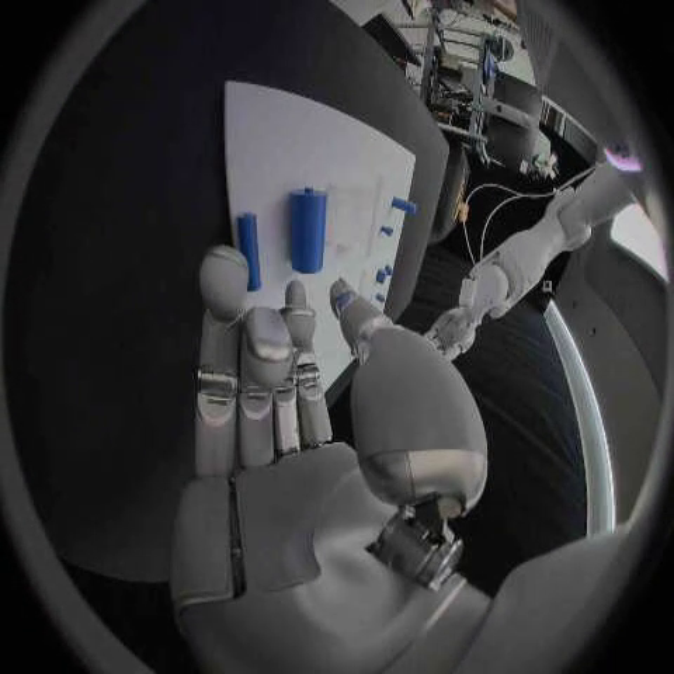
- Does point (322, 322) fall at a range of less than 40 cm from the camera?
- Yes
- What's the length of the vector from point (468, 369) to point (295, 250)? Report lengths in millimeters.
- About 1348 mm
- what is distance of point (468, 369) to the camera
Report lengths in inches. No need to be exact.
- About 43 in
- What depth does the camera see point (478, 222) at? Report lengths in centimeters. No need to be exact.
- About 222 cm
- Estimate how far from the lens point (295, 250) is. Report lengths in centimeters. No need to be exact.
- About 16 cm
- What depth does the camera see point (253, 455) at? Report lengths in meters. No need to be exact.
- About 0.08 m
